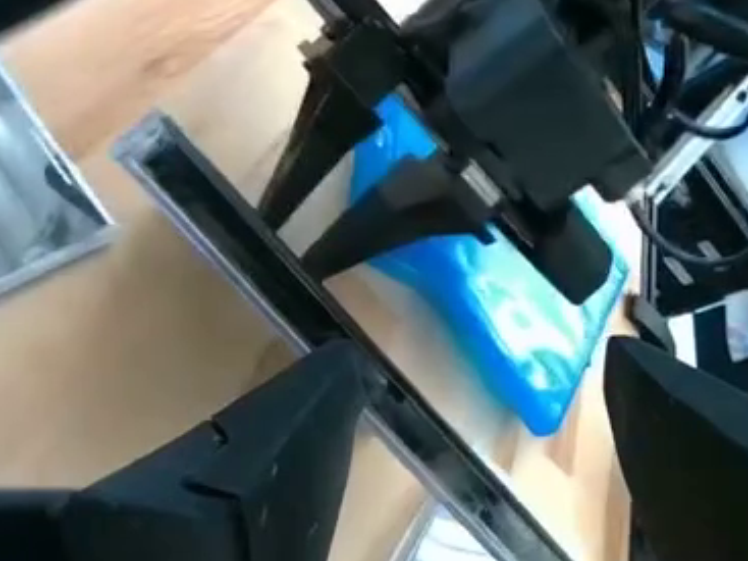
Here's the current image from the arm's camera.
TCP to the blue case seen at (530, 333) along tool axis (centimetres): 17.6
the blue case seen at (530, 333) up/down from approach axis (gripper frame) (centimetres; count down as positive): 8.1
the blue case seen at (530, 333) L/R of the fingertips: right
